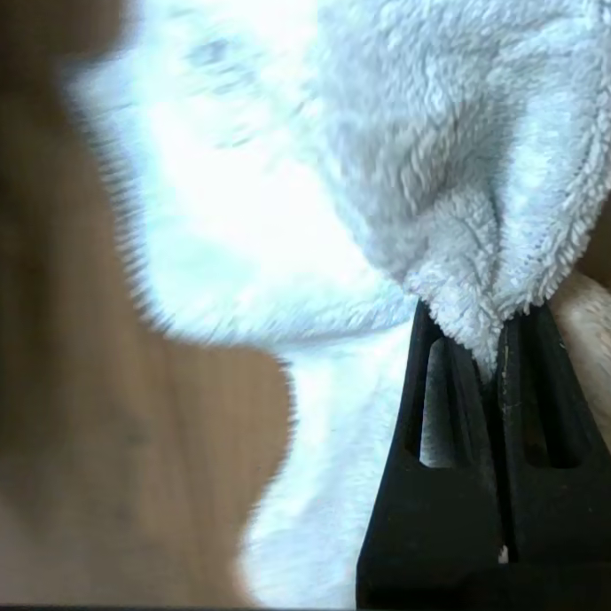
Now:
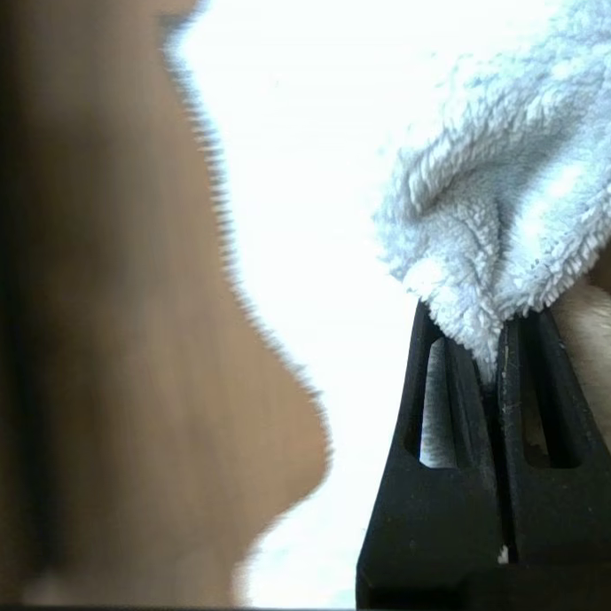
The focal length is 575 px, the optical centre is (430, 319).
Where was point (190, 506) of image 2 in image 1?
[148, 381]
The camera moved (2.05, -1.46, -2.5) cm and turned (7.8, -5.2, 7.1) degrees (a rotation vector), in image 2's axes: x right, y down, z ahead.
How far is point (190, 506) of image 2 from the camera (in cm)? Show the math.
Same point in image 1: (148, 381)
Lens distortion: small
With the camera's turn undone = (148, 381) rotated by (-7.8, 5.2, -7.1) degrees = (218, 489)
Disparity in x = 218 - 190 = 28 px
Pixels from centre = 218 - 430 = -212 px
Depth = (focal length · move right - pixels from centre · move ahead) / disparity = (575 · 2.05 - (-212) · (-2.5)) / 28 = (1178.75 - 530) / 28 = 648.75 / 28 = 23.2 cm
